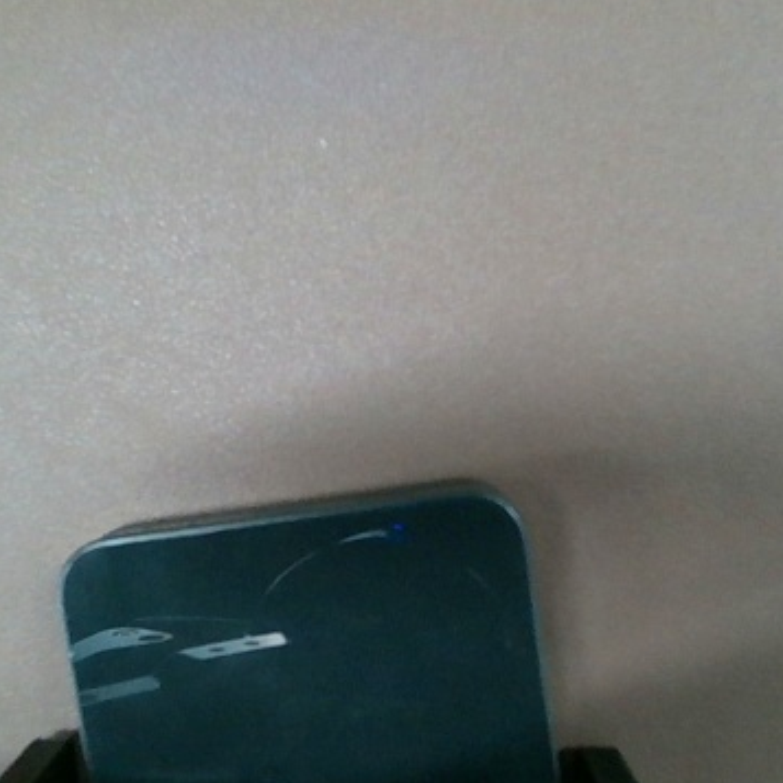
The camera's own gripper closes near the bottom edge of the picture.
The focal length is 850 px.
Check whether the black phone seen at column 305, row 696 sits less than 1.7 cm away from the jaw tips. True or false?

false

